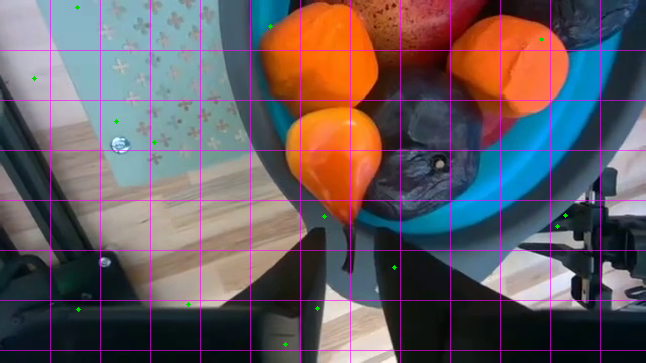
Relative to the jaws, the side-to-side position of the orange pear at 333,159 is 8 millimetres to the left.
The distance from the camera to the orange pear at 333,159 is 101 millimetres.
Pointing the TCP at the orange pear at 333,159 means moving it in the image up.
